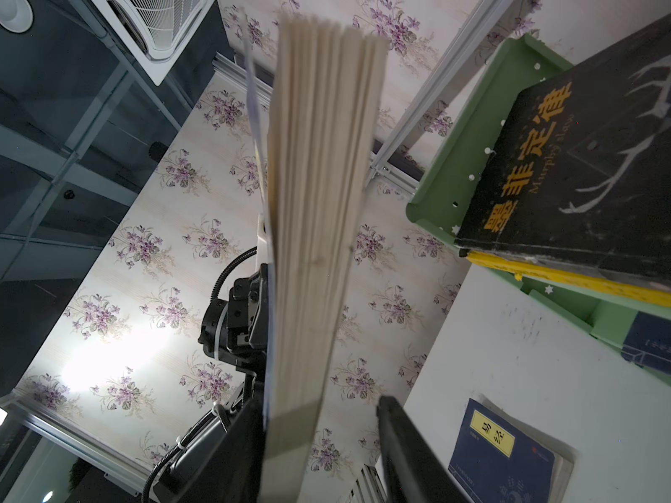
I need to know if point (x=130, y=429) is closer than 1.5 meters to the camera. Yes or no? yes
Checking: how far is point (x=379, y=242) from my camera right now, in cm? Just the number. 88.8
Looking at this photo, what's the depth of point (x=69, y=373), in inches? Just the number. 28.4
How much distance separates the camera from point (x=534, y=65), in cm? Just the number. 29.8
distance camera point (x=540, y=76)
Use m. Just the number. 0.301
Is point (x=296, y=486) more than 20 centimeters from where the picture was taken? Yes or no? no
